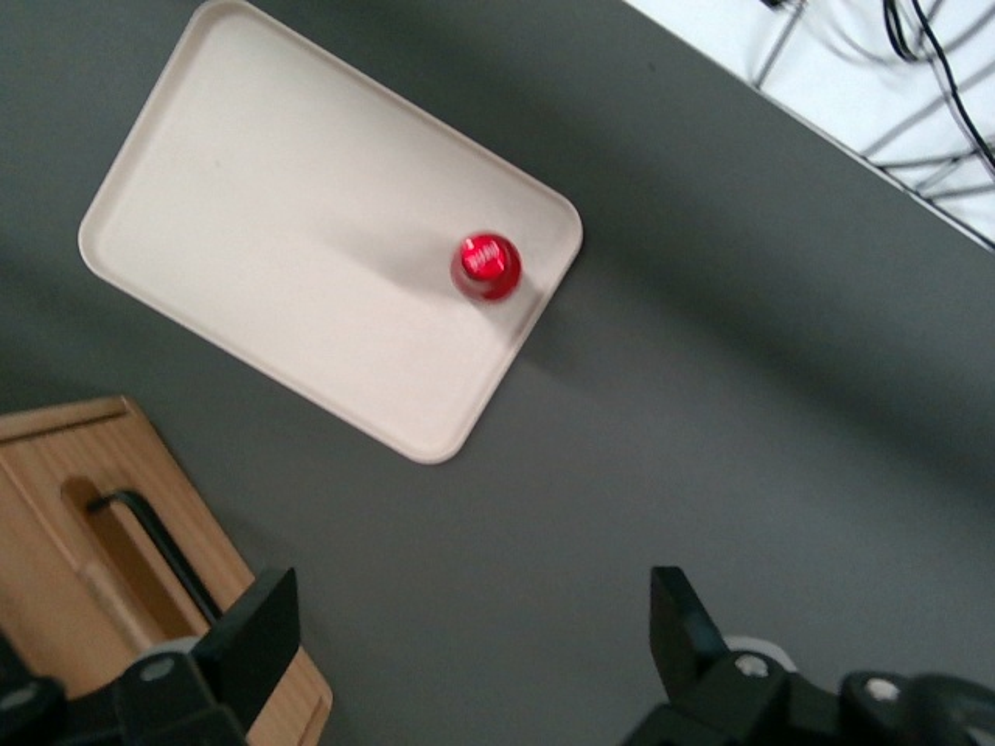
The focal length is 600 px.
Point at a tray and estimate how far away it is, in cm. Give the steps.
Position in the image: (285, 209)
Edges: (139, 120), (521, 344)
Apparent size = sqrt((521 - 139)**2 + (344 - 120)**2) = 443 px
Real size ~ 38.7 cm
Depth = focal length * real size / apparent size = 600 * 38.7 / 443 = 52.4 cm
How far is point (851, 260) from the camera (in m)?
0.553
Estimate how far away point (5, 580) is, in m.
0.337
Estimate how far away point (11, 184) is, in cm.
52.0
